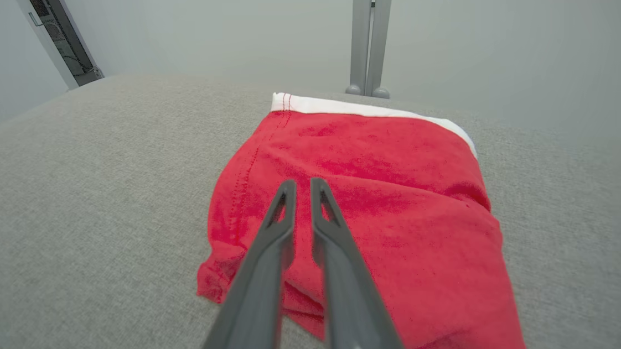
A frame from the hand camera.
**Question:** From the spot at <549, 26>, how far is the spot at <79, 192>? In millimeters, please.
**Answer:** Looks like 729 mm.

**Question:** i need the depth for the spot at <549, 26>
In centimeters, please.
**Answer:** I'd estimate 47.6 cm.

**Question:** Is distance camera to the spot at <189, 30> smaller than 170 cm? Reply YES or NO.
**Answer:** YES

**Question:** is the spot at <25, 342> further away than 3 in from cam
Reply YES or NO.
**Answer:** YES

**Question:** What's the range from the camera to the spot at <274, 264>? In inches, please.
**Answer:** About 2.7 in from the camera.

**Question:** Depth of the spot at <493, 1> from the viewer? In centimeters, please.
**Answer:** That's 48.4 cm.

